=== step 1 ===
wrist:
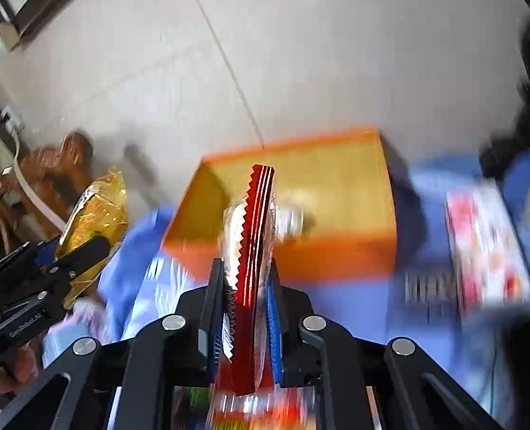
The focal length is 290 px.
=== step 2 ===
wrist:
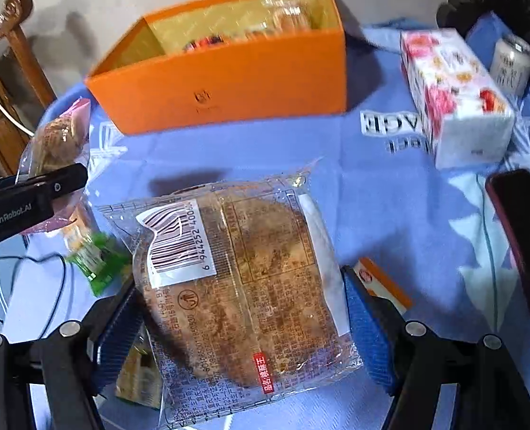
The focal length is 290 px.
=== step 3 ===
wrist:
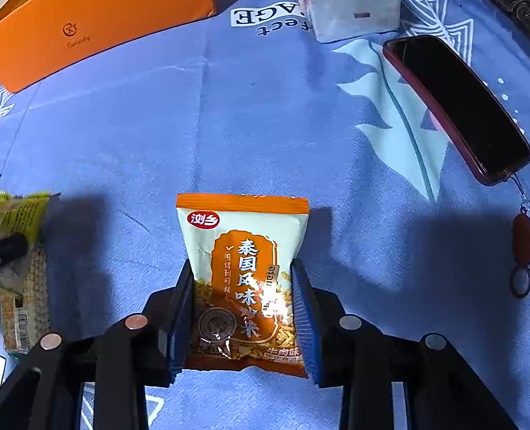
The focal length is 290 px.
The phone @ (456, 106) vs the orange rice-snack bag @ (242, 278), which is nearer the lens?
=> The orange rice-snack bag, by the look of it.
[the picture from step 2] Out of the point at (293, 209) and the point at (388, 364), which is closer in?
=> The point at (388, 364) is nearer the lens.
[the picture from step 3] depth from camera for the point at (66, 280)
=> 182mm.
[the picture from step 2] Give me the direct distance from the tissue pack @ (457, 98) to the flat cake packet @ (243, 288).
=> 259mm
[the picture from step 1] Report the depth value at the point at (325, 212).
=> 523mm or so.
